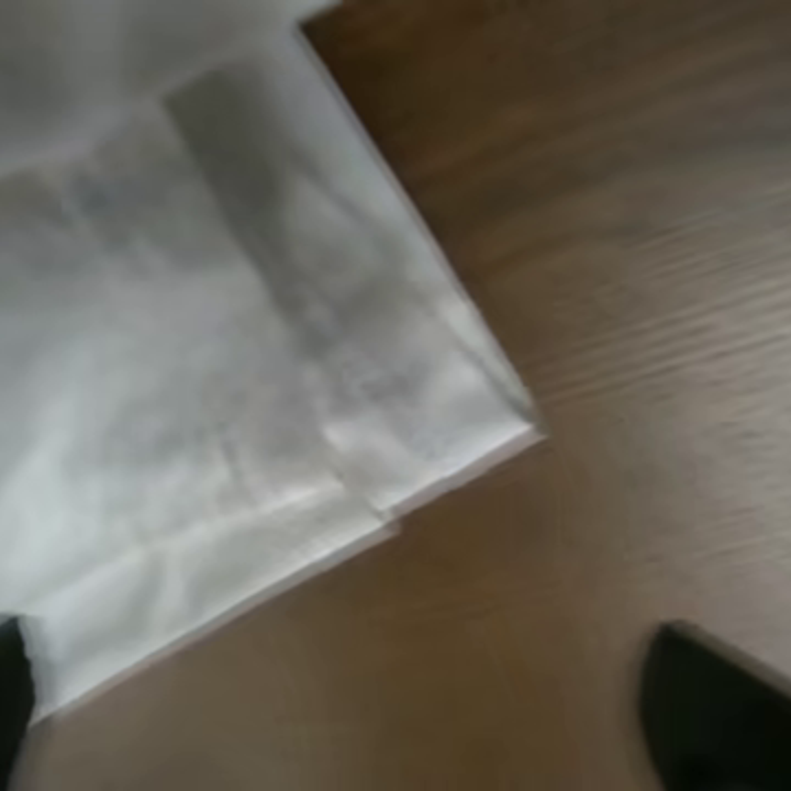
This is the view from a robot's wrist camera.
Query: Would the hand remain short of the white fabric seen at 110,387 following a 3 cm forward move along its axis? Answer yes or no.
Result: yes
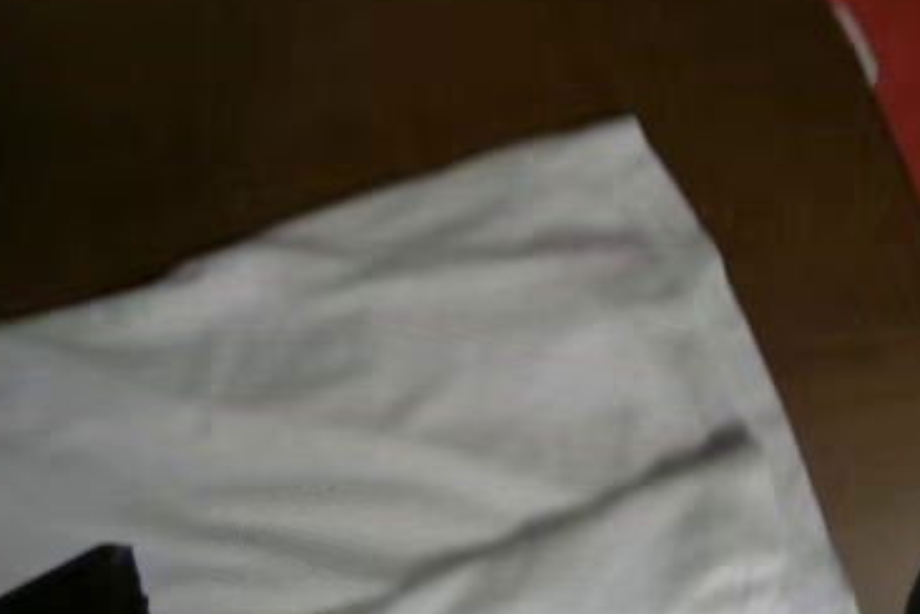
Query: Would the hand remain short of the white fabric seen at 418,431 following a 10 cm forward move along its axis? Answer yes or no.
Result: yes
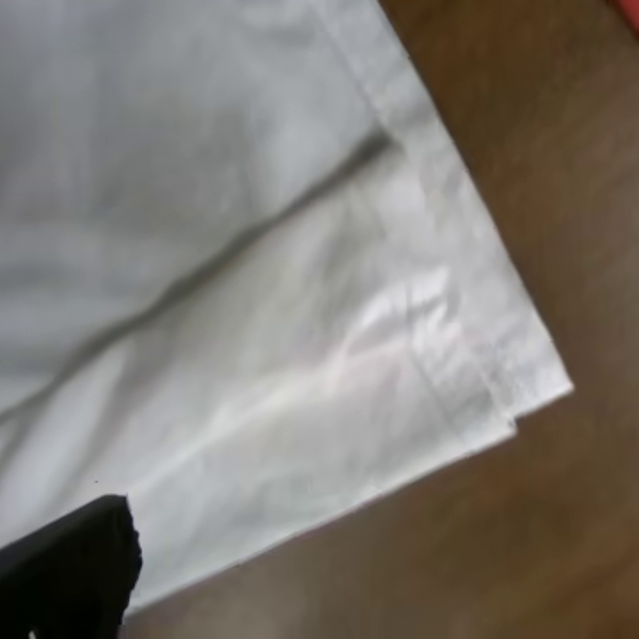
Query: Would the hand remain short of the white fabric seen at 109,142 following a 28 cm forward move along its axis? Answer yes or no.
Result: no
